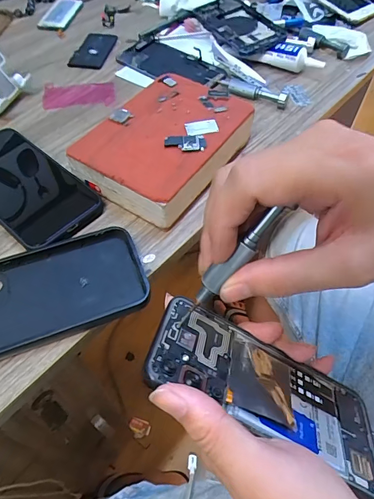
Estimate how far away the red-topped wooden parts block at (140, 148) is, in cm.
37.0
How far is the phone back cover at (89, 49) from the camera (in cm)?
51.5
